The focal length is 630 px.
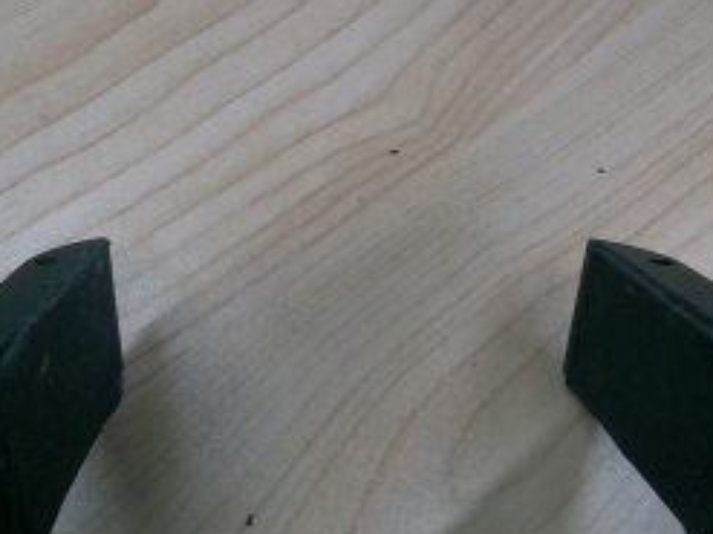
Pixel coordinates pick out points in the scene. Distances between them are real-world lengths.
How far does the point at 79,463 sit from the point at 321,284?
50 millimetres

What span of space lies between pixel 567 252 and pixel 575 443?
0.034m

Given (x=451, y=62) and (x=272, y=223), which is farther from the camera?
(x=451, y=62)

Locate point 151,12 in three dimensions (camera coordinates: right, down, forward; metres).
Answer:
(-0.045, -0.056, 0.137)

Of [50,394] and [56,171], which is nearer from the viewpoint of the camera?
[50,394]

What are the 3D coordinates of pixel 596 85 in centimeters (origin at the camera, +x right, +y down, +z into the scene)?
(4.9, -3.8, 13.7)

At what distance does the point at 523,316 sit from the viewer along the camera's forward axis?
110mm

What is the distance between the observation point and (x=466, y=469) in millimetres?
97

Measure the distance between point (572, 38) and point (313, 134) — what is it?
62 millimetres

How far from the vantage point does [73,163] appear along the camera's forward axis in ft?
0.383

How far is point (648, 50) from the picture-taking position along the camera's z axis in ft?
0.467

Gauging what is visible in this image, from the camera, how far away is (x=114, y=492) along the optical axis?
0.297ft

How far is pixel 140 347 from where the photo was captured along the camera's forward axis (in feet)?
0.333

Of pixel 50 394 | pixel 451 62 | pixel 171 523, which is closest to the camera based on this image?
pixel 50 394

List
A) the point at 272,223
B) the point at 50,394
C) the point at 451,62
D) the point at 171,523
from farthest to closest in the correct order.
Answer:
1. the point at 451,62
2. the point at 272,223
3. the point at 171,523
4. the point at 50,394

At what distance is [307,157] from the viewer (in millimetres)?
122

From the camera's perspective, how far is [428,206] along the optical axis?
0.391 ft

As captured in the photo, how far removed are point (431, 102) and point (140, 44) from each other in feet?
0.206

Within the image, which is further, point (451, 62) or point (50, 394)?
point (451, 62)

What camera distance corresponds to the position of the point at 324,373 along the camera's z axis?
0.102 m

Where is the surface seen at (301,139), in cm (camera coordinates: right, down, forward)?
(-1.1, -2.5, 12.4)

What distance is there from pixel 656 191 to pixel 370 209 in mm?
55
